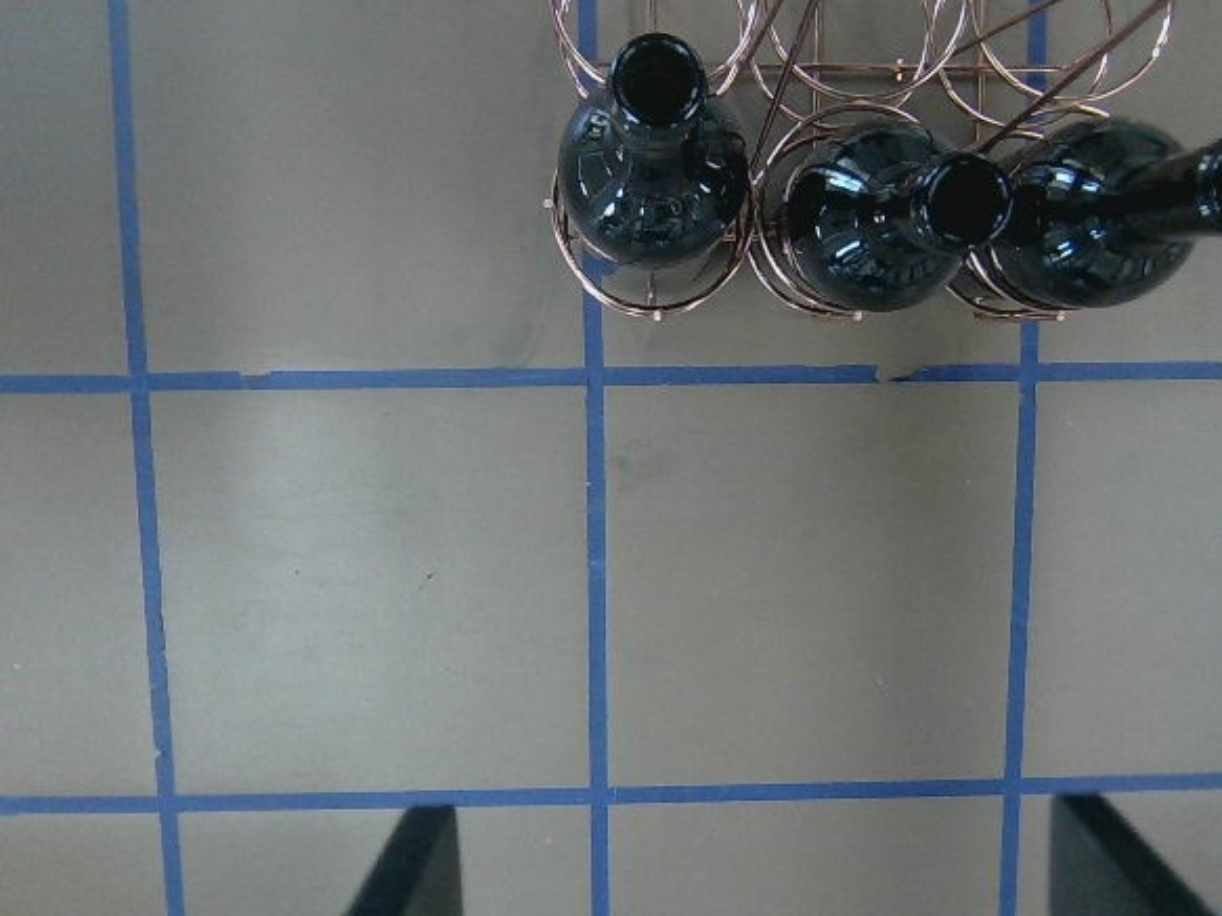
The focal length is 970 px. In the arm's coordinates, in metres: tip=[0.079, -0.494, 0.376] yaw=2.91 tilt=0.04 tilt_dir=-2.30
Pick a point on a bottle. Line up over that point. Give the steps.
Bottle: at (655, 170)
Spot straight below the gripper: (688, 526)
Error right in the picture ≈ -0.014 m
Error up in the picture ≈ 0.147 m
Picture right, in the arm's axes = (cos(yaw), sin(yaw)) = (cos(2.91), sin(2.91)) = (-0.973, 0.230)
Picture up, in the arm's axes = (-sin(yaw), cos(yaw)) = (-0.230, -0.973)
Move = error right * picture right + error up * picture up = -0.014 * (-0.973, 0.230) + 0.147 * (-0.230, -0.973) = (-0.020, -0.146) m
Goal = tip + move = (0.079, -0.494) + (-0.020, -0.146) = (0.059, -0.640) m
Distance to move = sqrt((-0.020)^2 + (-0.146)^2) = 0.147 m
Lined up before the move (within 0.02 m)? 0.147 >= 0.02, so no
